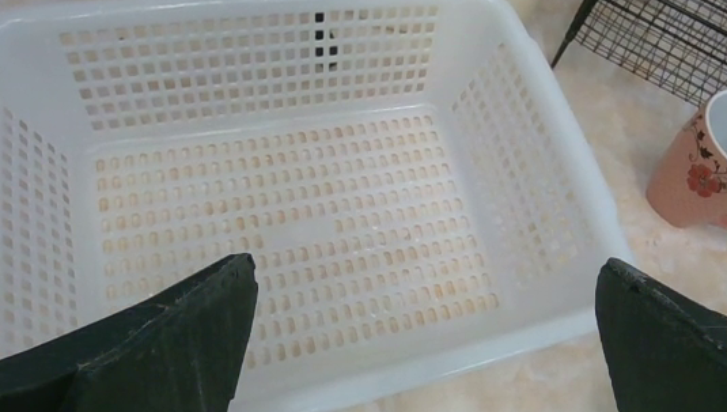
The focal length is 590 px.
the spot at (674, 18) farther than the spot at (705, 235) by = 12.3 centimetres
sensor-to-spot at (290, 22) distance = 39.9 centimetres
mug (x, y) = (724, 162)
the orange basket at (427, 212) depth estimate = no orange basket in this image
